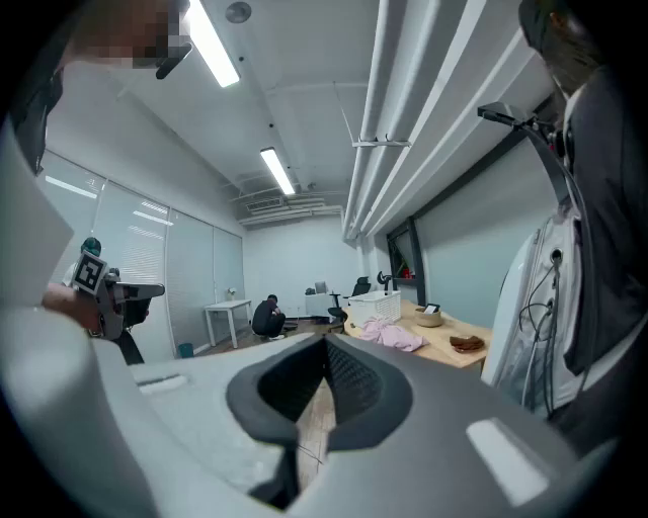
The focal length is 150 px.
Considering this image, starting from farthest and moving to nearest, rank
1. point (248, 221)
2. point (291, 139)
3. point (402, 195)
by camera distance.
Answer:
point (248, 221), point (291, 139), point (402, 195)

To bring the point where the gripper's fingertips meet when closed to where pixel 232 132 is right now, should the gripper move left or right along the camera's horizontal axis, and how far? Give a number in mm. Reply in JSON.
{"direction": "left", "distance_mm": 1469}

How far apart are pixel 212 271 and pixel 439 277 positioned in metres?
3.90

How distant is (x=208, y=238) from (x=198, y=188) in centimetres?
103.3

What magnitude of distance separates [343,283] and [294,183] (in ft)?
8.92

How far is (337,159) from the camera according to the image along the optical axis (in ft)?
8.69

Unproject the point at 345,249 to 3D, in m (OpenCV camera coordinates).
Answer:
(0.551, -0.301, 3.997)

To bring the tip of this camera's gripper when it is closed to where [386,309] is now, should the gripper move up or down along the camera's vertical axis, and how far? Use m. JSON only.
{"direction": "down", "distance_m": 0.281}

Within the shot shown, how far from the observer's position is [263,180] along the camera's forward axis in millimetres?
3149

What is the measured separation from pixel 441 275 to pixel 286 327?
3.08m

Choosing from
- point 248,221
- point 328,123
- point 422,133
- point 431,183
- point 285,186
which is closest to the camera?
point 422,133

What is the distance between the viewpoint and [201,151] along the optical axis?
6.402ft

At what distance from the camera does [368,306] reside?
3.131ft

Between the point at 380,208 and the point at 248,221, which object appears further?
the point at 248,221

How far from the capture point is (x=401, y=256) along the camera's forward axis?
275.1 centimetres

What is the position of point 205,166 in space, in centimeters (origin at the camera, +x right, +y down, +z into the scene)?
(-255.4, -201.1, 242.3)

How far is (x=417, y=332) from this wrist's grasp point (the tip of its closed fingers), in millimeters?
970

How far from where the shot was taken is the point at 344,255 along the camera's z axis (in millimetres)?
3985

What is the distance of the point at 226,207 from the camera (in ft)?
10.75

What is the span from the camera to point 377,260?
2.83 meters

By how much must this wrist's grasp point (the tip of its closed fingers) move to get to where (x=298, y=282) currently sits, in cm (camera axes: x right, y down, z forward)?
(-70.8, 53.6, 387.2)

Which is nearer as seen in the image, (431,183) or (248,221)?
(431,183)

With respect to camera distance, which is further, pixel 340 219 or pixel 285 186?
pixel 340 219

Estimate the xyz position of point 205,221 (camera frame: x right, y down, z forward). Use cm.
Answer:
(-243.5, -80.7, 256.5)

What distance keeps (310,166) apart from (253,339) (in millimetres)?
3740

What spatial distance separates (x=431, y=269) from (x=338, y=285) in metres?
2.53

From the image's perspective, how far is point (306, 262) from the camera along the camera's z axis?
4.01 meters
